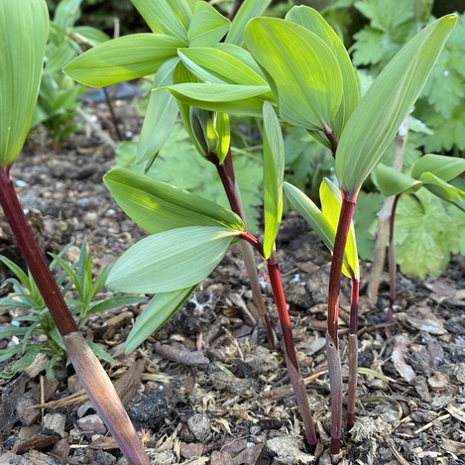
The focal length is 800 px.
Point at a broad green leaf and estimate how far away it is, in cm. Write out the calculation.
Position in the image: (389, 104)
Edge pixels: (339, 181), (448, 15)
Span in the image = √((448 - 339)² + (181 - 15)²) = 199 px
Actual span ≈ 10.5 cm
Depth = focal length × actual span / span in the image = 800 × 10.5 / 199 = 42.2 cm
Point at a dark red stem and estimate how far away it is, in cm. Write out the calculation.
Position in the image: (334, 318)
Edge pixels: (332, 457), (342, 191)
Span in the image = √((342 - 332)² + (457 - 191)²) = 266 px
Actual span ≈ 16.4 cm
Depth = focal length × actual span / span in the image = 800 × 16.4 / 266 = 49.3 cm
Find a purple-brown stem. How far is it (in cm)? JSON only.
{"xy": [69, 331], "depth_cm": 44.9}
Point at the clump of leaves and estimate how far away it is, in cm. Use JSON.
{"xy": [39, 318], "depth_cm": 62.3}
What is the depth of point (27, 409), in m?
0.61
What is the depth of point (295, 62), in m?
0.43
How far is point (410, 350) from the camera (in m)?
0.66
